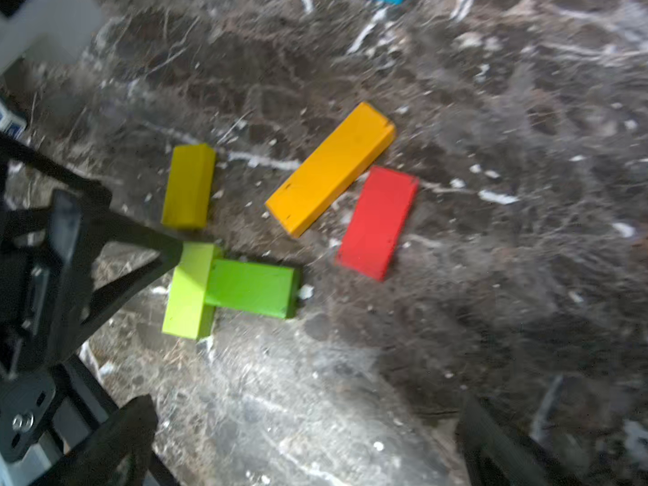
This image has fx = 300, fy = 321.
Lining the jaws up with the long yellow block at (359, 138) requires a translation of 3.4 cm to the right and 5.4 cm up.
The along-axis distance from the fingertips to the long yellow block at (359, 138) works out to 13.6 cm.
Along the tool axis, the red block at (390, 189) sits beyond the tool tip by 11.1 cm.
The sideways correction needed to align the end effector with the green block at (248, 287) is 3.6 cm to the left.
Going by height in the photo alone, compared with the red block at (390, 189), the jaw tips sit lower.
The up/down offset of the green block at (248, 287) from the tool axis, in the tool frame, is 2.6 cm down.
